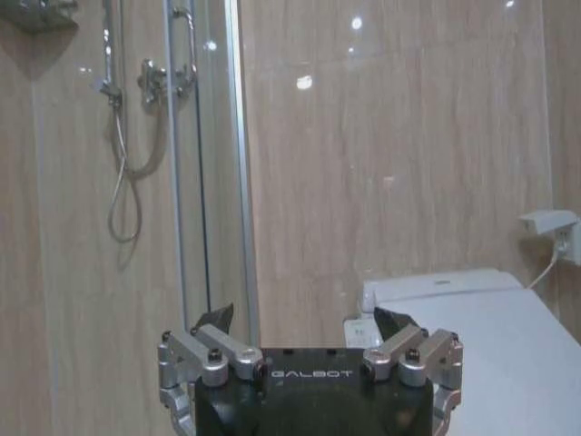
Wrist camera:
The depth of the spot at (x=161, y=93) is 105.0 centimeters.
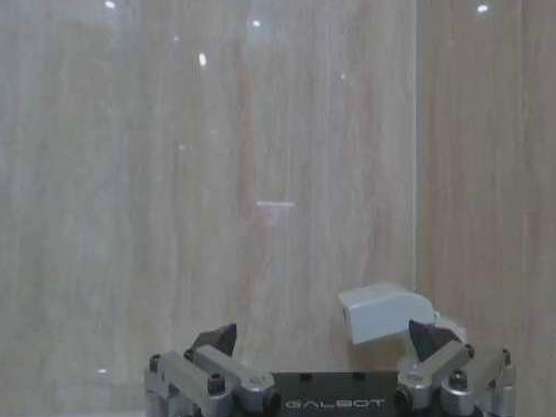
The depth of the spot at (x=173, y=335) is 48.6 centimeters.
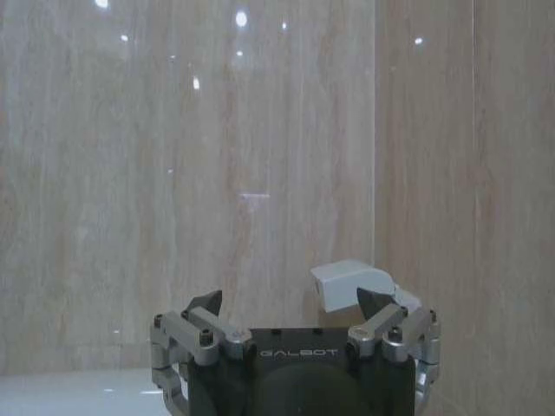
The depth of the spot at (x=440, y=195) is 39.0 centimeters.
